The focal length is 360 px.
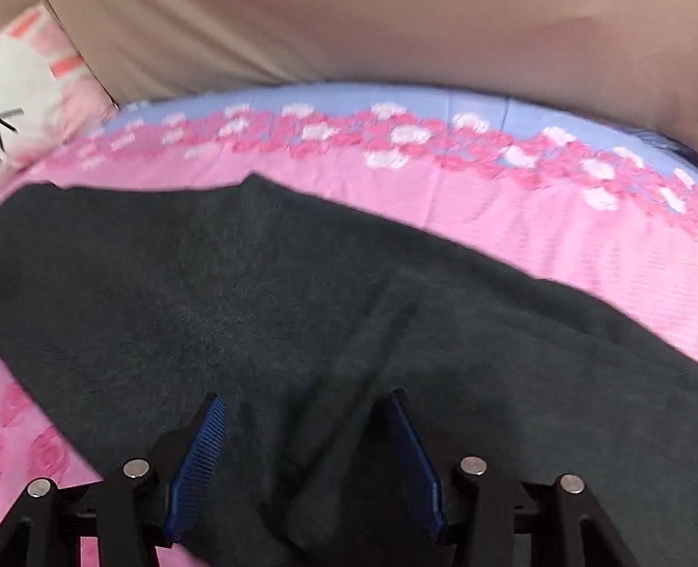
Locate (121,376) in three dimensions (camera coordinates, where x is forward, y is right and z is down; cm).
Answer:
(15.1, -11.7, 4.7)

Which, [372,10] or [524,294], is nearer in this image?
[524,294]

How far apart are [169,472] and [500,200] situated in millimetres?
269

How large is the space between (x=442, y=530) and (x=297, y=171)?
0.278 m

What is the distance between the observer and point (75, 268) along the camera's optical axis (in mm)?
200

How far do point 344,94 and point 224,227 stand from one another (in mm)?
291

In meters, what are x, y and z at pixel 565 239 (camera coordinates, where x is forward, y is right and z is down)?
(0.222, 0.159, -0.034)

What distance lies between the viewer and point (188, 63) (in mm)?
429

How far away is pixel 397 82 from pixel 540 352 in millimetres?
378

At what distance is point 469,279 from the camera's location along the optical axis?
0.184 m

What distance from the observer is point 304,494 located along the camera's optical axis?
115 millimetres

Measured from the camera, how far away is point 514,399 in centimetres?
13.8

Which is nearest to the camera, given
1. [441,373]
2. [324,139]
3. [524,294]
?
[441,373]

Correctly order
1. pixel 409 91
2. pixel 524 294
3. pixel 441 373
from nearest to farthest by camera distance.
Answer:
pixel 441 373 < pixel 524 294 < pixel 409 91

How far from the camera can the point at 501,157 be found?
29.6cm

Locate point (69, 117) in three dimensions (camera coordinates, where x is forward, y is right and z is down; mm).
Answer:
(445, -497, -325)

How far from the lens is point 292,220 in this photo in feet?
0.713

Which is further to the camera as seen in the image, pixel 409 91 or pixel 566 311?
pixel 409 91

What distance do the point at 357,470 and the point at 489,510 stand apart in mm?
71

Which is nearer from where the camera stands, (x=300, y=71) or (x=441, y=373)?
(x=441, y=373)

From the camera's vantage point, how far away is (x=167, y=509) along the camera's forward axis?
57 mm

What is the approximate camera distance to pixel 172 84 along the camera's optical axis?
18.75 inches

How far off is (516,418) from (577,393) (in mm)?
38
